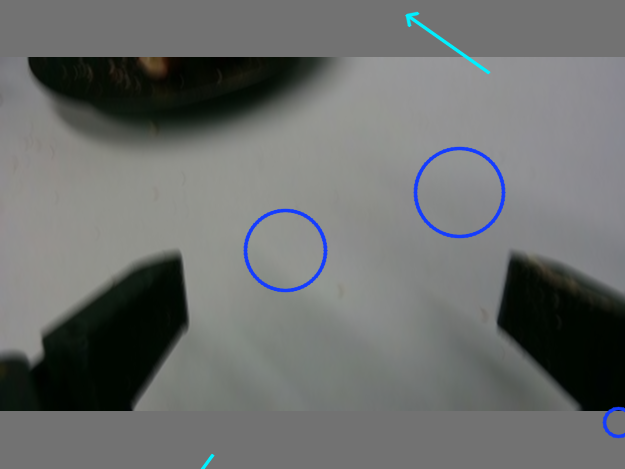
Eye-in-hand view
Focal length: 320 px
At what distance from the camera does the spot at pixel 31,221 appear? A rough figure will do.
15 cm
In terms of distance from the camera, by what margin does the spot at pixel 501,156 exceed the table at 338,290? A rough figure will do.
3 cm
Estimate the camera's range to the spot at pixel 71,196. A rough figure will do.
16 cm
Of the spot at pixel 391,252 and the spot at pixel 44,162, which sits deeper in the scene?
the spot at pixel 44,162
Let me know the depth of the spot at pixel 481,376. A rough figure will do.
10 cm
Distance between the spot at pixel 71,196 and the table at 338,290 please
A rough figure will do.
14 cm
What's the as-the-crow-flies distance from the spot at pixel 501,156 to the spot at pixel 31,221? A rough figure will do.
23 cm
